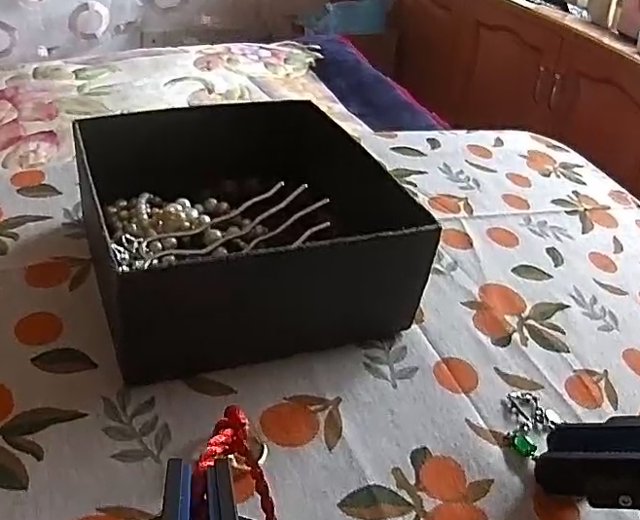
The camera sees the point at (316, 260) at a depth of 21.2 cm.
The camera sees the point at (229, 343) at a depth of 22.1 cm.
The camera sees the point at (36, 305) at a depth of 24.1 cm.
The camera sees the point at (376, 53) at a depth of 194.9 cm.
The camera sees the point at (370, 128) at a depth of 117.0 cm.
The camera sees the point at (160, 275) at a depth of 18.7 cm.
